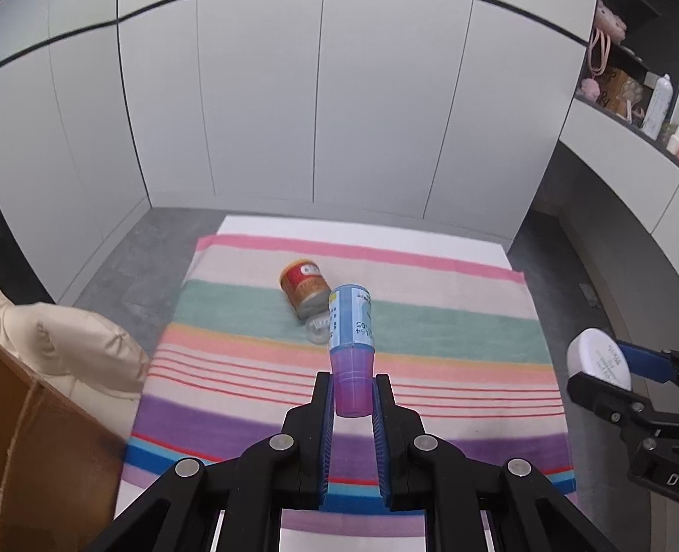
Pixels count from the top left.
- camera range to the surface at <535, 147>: 36.3 in
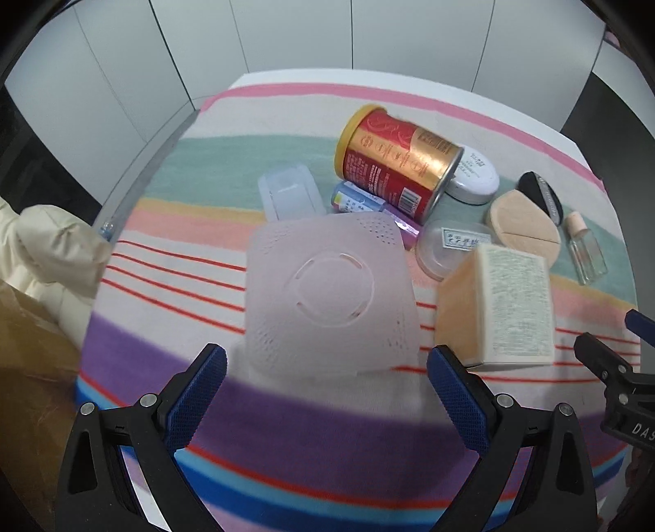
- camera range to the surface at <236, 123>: 8.2 in
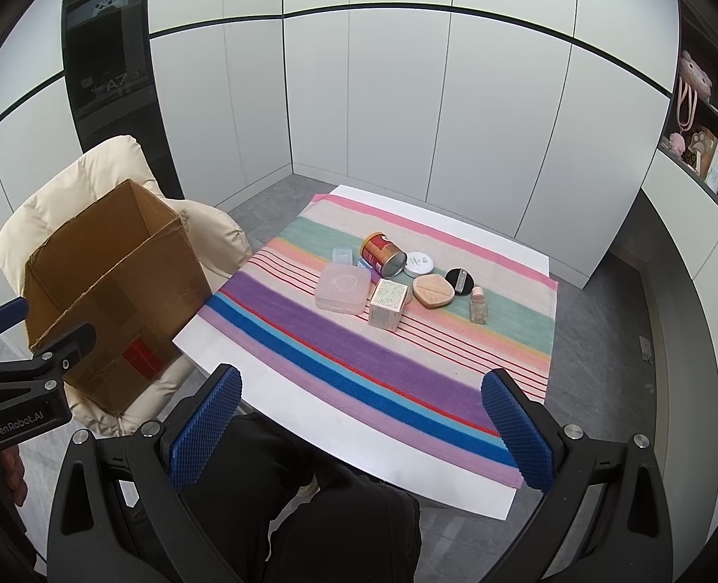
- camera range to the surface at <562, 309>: 40.9 in
